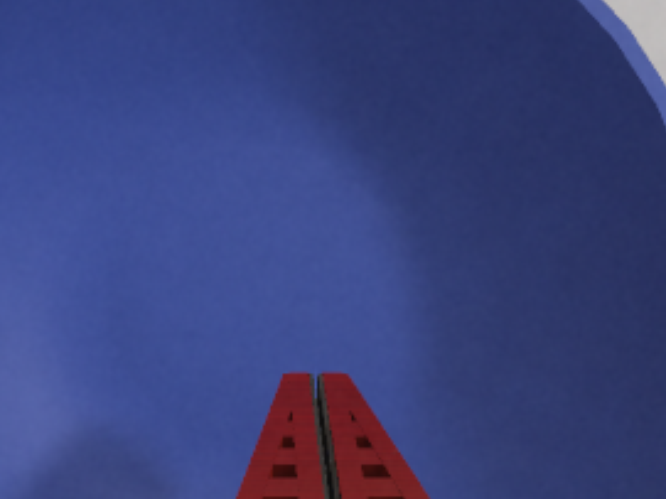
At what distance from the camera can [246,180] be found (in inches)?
5.97

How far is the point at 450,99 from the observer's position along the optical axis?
0.147 meters

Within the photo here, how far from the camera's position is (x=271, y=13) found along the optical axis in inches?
5.58

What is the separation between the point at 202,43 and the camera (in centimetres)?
14.3

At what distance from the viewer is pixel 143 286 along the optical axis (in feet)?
0.489
